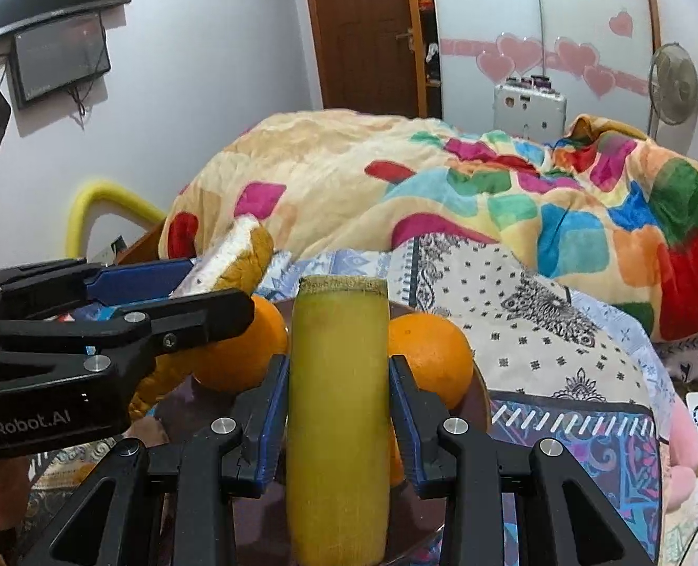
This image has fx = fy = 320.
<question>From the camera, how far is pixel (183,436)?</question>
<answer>16.0 cm</answer>
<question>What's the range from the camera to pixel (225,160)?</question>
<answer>63.9 cm</answer>
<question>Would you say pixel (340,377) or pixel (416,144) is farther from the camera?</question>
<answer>pixel (416,144)</answer>
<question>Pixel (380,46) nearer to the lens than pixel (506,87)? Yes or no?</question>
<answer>no</answer>
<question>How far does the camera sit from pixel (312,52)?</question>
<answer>213.6 cm</answer>
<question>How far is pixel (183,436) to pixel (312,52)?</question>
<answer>278.8 cm</answer>
